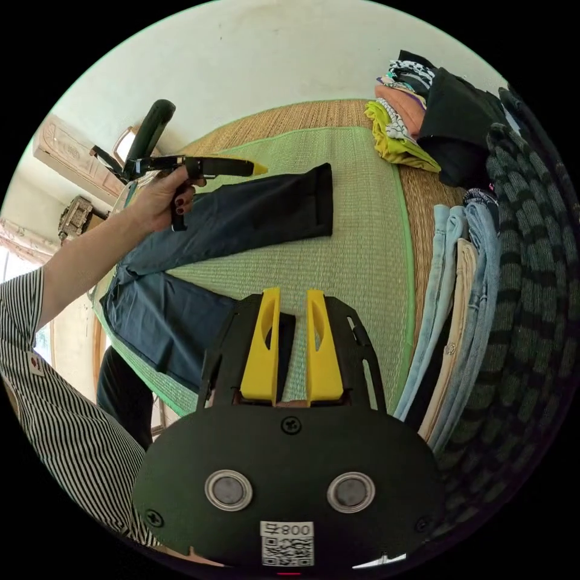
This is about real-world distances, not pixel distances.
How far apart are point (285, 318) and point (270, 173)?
273mm

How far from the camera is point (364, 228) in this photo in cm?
20.0

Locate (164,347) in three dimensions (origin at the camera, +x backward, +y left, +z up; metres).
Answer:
(-0.263, 0.234, -0.097)

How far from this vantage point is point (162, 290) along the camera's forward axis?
29.3cm

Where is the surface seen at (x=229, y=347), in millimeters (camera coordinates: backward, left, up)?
(-76, 28, -25)

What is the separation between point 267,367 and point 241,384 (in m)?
0.013

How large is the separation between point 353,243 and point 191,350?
0.287 metres

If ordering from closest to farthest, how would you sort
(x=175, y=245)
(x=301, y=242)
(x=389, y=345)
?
(x=389, y=345) → (x=301, y=242) → (x=175, y=245)

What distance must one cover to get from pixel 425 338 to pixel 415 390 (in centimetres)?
5.6

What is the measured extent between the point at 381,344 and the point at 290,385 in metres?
0.115

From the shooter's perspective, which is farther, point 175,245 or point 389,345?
point 175,245

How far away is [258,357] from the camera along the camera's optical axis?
7.2cm

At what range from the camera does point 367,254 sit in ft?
0.629

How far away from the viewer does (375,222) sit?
19.5 cm

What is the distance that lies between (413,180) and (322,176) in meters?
0.153

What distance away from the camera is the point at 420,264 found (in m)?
0.170

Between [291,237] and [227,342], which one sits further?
[291,237]

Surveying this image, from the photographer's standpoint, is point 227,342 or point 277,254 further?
point 277,254

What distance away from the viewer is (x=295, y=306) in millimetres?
207

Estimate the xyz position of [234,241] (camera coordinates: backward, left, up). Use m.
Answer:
(-0.261, 0.087, 0.087)

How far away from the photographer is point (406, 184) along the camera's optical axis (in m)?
0.192

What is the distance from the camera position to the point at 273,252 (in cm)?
23.5

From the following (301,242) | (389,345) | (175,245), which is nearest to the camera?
(389,345)
